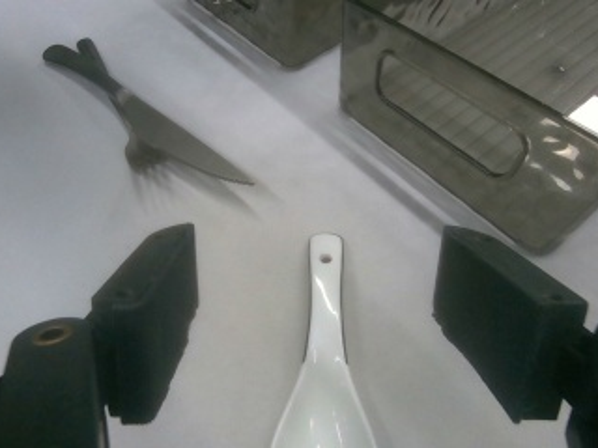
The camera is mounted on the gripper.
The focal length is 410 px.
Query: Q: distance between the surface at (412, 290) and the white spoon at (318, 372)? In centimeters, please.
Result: 6
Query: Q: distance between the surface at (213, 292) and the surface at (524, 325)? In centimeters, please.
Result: 15
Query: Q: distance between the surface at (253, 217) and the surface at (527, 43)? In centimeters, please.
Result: 23
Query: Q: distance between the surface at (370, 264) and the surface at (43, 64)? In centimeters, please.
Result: 30
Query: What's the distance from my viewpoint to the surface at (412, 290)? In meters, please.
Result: 0.20
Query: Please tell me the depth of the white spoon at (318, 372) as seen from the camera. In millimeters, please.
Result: 169
